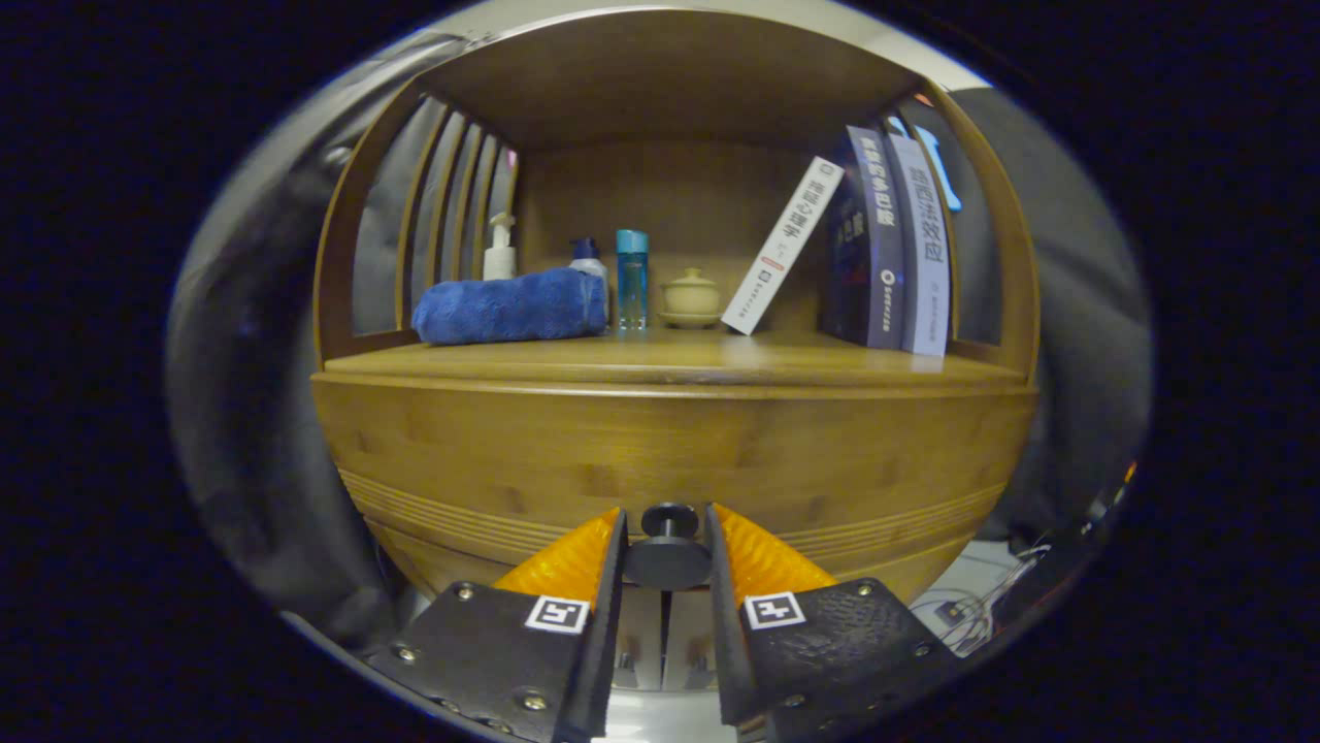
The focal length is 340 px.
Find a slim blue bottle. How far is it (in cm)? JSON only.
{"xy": [630, 240], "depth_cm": 37.4}
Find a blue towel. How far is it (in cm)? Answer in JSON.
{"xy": [538, 305], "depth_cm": 25.0}
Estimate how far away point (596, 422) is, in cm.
14.5
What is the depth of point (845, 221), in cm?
28.9
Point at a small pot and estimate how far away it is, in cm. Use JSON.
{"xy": [689, 292], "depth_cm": 37.6}
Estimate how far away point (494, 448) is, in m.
0.148
